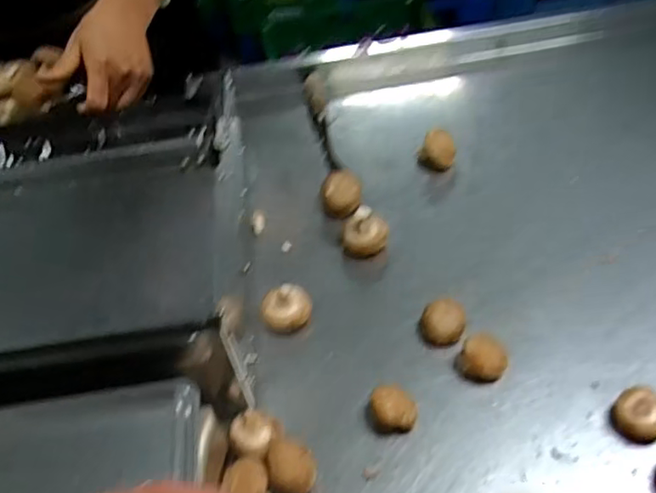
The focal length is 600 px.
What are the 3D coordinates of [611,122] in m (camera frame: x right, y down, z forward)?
(0.391, -0.170, 0.831)

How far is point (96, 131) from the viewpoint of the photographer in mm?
625

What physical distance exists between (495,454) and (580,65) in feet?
2.190

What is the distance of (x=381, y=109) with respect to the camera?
891mm

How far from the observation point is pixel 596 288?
633 mm

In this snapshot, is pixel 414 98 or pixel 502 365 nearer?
pixel 502 365

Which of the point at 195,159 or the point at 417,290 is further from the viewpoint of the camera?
the point at 417,290

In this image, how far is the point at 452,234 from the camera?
2.354ft

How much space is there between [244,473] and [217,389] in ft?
0.274

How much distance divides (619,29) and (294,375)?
0.842m

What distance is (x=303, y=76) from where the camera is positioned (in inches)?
37.13

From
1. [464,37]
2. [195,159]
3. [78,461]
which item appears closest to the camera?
[78,461]

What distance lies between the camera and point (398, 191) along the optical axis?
2.560ft

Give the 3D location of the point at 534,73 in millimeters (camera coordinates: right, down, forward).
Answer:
(318, -266, 928)

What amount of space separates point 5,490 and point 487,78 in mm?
802

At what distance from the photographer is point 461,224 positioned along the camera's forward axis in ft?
2.393

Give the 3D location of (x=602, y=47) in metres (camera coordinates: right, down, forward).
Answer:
(0.442, -0.322, 0.973)

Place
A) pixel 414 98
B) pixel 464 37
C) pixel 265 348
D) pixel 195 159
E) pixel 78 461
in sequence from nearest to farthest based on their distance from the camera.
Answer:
1. pixel 78 461
2. pixel 195 159
3. pixel 265 348
4. pixel 414 98
5. pixel 464 37

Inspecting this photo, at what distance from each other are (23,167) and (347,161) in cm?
40.2

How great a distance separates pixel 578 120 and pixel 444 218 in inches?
10.72

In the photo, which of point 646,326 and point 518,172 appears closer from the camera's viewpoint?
point 646,326

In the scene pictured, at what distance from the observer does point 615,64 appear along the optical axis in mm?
938

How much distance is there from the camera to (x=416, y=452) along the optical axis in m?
0.538
